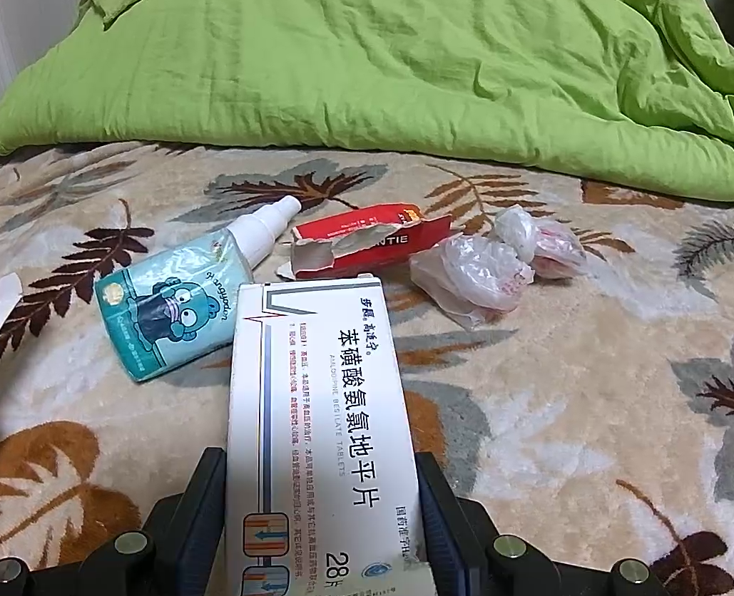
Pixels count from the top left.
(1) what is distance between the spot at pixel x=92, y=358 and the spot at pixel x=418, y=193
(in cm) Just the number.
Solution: 26.0
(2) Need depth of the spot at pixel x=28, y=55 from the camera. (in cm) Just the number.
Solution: 74.9
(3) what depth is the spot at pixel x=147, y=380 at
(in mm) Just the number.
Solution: 195
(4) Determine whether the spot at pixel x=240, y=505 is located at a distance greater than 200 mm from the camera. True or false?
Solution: False
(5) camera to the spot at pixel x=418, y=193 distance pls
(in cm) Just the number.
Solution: 34.0
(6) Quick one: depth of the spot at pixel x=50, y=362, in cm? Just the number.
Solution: 20.0
